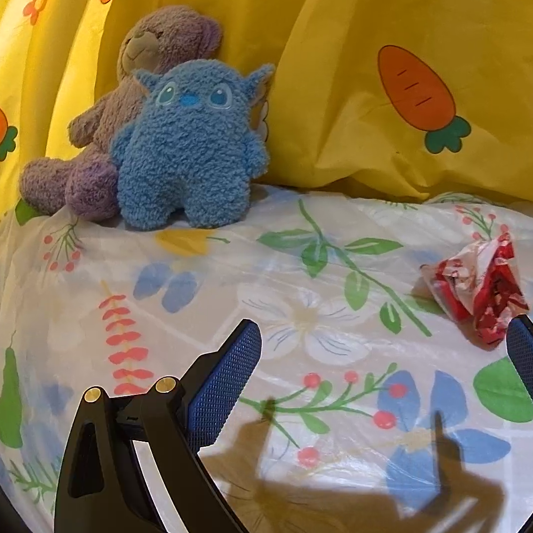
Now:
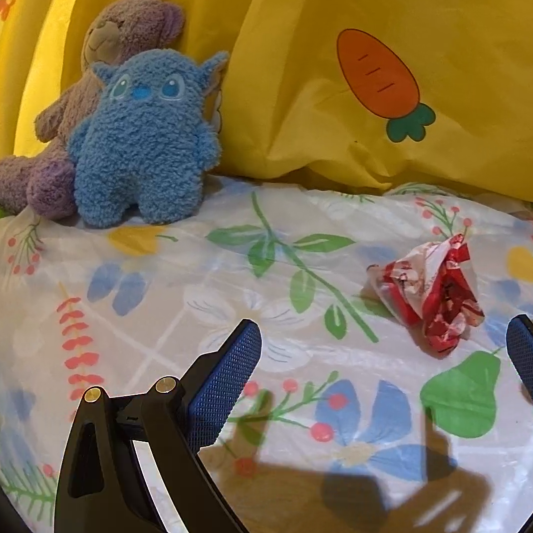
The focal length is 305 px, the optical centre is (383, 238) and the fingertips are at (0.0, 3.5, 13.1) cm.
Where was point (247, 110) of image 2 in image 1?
[295, 120]
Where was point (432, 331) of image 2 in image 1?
[483, 324]
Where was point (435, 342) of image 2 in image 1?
[486, 334]
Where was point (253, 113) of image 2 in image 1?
[302, 123]
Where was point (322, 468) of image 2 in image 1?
[386, 454]
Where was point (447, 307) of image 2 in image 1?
[495, 301]
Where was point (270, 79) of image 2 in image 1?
[319, 91]
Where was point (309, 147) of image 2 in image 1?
[354, 157]
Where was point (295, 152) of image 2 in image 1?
[342, 161]
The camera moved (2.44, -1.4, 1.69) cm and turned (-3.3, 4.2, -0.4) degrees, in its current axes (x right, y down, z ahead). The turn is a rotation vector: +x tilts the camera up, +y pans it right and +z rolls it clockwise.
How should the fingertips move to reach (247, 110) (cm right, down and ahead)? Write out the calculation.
Same point in image 1: (295, 120)
Lens distortion: too large to triangulate
Depth ≈ 27.6 cm
Right of the camera ≈ -14.3 cm
Down from the camera ≈ -13.4 cm
From the fingertips = (right, down, depth) - fingertips = (-14.3, -13.4, 27.6) - (0.0, 3.5, 13.1) = (-14.3, -16.9, 14.5) cm
Is that point where the fingertips would close? no
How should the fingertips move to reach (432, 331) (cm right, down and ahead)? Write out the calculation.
Same point in image 1: (483, 324)
Lens distortion: too large to triangulate
Depth ≈ 21.2 cm
Right of the camera ≈ 3.5 cm
Down from the camera ≈ 6.8 cm
From the fingertips = (right, down, depth) - fingertips = (3.5, 6.8, 21.2) - (0.0, 3.5, 13.1) = (3.5, 3.3, 8.1) cm
Is that point where the fingertips would close? no
